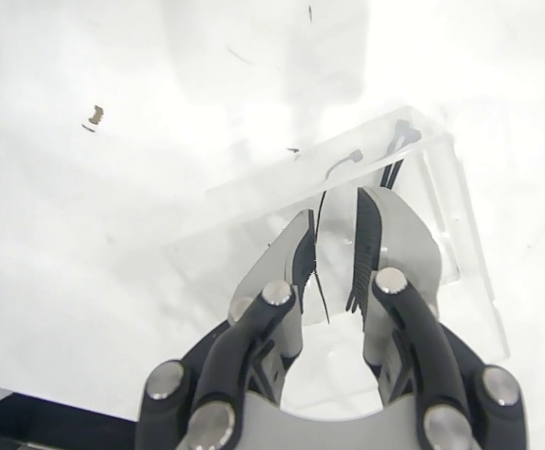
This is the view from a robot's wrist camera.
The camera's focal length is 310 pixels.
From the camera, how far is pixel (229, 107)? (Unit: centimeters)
Estimated at 12 cm.

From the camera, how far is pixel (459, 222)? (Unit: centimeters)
Estimated at 12 cm.

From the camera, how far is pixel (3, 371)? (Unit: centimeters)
Estimated at 23 cm.

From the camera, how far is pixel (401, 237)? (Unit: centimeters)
Estimated at 9 cm.

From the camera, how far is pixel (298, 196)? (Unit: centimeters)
Estimated at 13 cm.

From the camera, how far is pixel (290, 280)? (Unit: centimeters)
Estimated at 9 cm.

